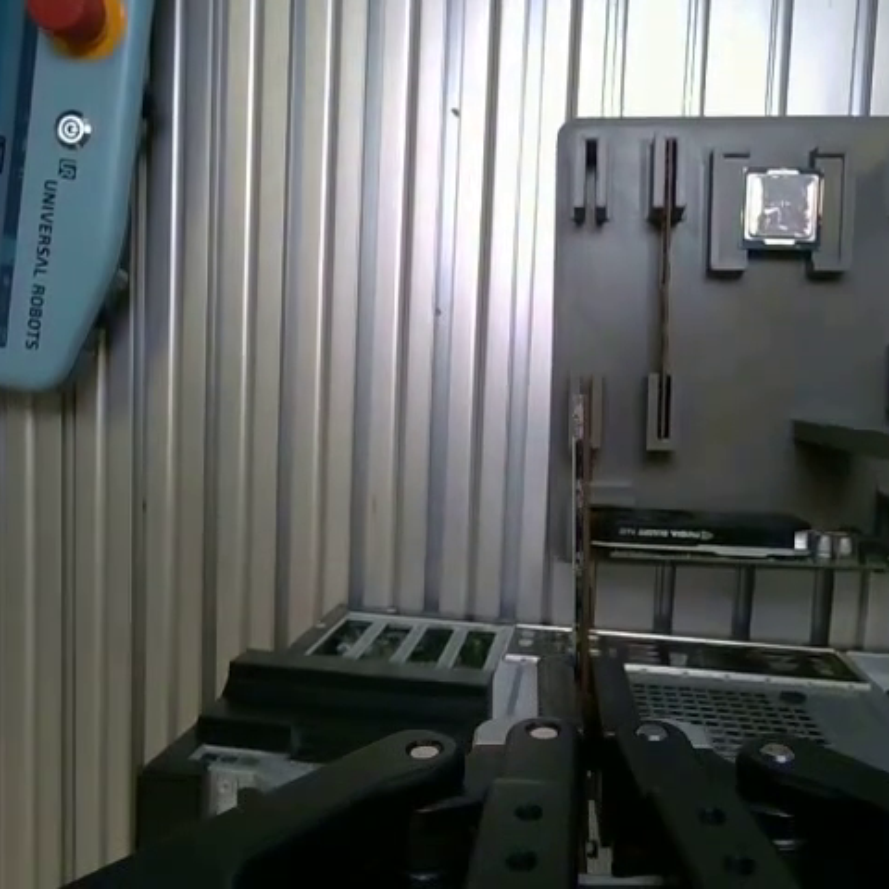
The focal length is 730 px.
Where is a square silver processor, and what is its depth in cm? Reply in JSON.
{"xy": [780, 217], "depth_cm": 33.3}
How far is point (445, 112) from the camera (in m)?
0.358
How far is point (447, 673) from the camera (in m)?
0.247
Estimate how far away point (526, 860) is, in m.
0.081
